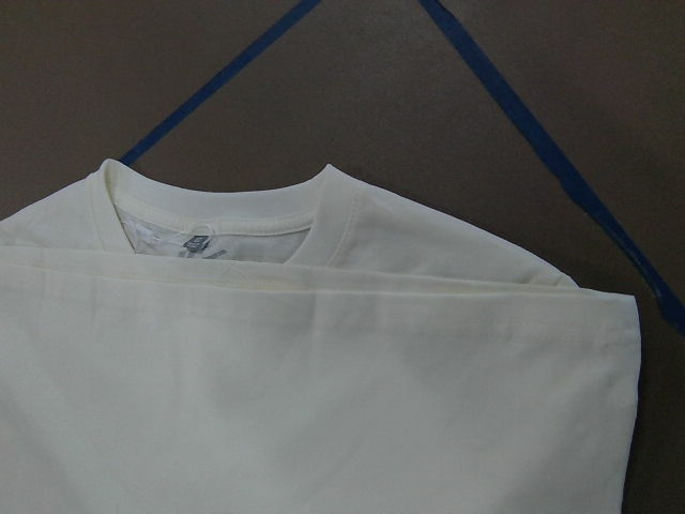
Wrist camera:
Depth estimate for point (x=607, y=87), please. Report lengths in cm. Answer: roughly 23.8 cm
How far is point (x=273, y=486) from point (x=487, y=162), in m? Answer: roughly 0.207 m
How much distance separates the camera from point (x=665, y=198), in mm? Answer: roughly 223 mm
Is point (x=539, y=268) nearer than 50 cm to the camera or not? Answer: yes
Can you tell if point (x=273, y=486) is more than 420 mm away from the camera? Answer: no
